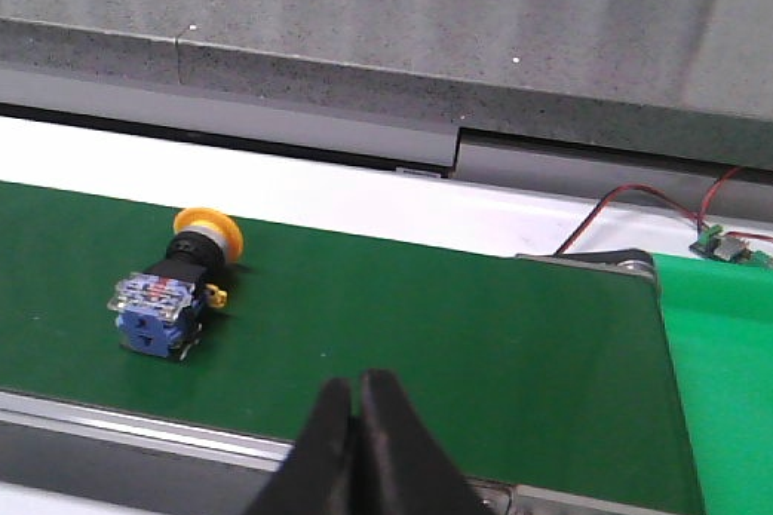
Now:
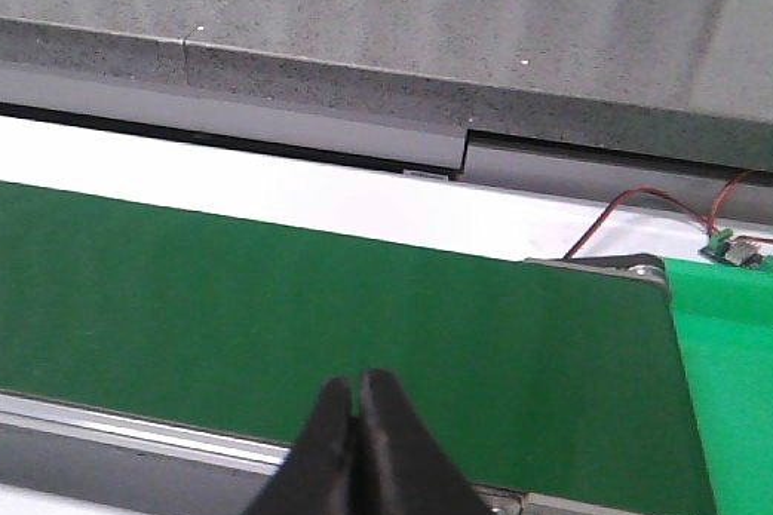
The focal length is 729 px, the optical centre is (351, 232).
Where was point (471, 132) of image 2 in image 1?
[462, 130]
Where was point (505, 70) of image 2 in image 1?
[496, 68]
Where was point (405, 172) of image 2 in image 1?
[398, 170]
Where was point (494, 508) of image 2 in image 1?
[484, 500]
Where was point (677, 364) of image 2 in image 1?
[666, 358]
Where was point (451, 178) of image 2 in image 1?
[444, 176]
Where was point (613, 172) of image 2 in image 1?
[604, 169]
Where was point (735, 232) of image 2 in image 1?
[724, 228]
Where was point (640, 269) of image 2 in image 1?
[629, 264]
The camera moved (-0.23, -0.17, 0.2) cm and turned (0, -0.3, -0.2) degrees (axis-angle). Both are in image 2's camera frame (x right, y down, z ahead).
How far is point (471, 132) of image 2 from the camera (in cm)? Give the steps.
Match in image 1: (462, 130)
Lens distortion: small
Corrected for the turn = (462, 130) rotated by (0, 0.3, 0.2) degrees = (466, 130)
Shift in x = 466 - 471 = -5 px, too small to triangulate
Estimated depth: about 59.4 cm
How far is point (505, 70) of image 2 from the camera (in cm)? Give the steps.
Match in image 1: (496, 68)
Lens distortion: small
Corrected for the turn = (496, 68) rotated by (0, 0.3, 0.2) degrees = (501, 68)
Shift in x = 501 - 505 = -4 px, too small to triangulate
Estimated depth: about 56.3 cm
